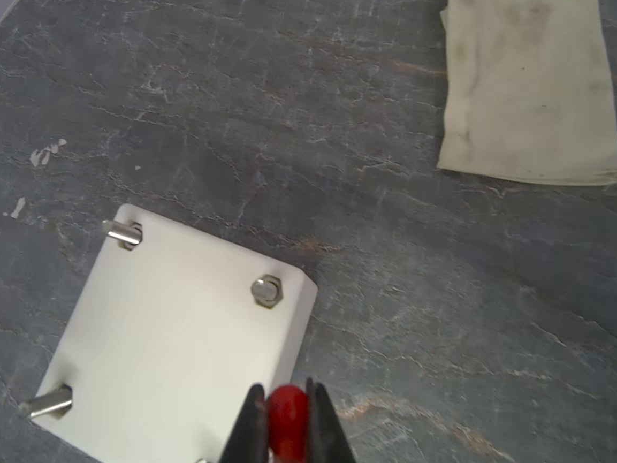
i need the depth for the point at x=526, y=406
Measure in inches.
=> Approximately 10.2 in
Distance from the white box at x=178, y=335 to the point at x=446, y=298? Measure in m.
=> Approximately 0.191 m
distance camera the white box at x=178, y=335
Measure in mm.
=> Approximately 174 mm
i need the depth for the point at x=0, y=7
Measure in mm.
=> Approximately 370 mm
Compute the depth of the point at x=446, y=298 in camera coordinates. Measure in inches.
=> Approximately 10.8 in
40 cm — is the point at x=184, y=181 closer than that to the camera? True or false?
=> True
